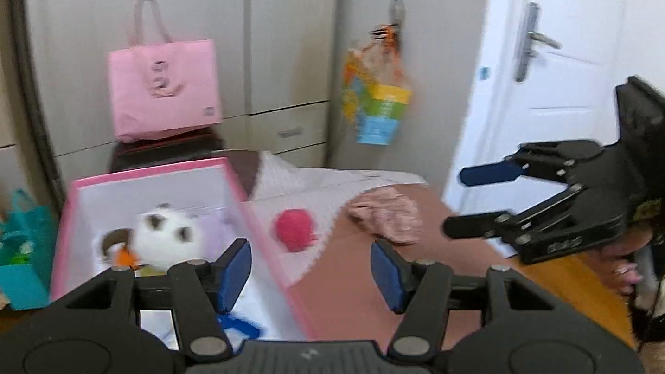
After img = np.fliplr(img), which side of the white plush dog is the pink fluffy ball on, left or right?

left

To move the white plush dog farther from the frame's centre, would a left or right pan of the camera help?

right

